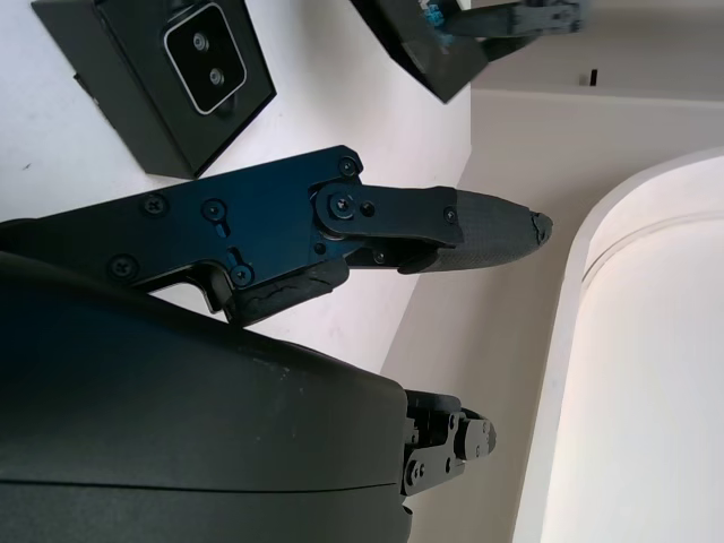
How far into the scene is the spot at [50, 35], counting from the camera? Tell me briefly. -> Around 191 millimeters.
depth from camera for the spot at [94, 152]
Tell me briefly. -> Looks like 220 millimeters.
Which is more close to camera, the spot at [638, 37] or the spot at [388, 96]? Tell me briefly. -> The spot at [388, 96] is in front.
